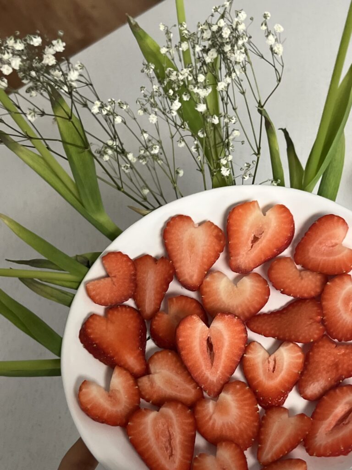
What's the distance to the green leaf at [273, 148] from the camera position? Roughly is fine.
Roughly 15 inches
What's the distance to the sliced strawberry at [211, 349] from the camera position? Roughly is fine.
Roughly 14 inches
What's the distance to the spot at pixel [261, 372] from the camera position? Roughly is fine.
Roughly 14 inches
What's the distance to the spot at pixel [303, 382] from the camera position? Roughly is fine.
Roughly 14 inches
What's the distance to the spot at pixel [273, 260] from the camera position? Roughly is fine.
Roughly 15 inches
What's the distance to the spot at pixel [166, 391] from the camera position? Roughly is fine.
Roughly 14 inches
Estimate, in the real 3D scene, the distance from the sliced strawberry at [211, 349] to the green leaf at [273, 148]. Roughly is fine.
Roughly 4 inches
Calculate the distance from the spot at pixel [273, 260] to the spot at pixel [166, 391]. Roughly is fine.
Roughly 3 inches
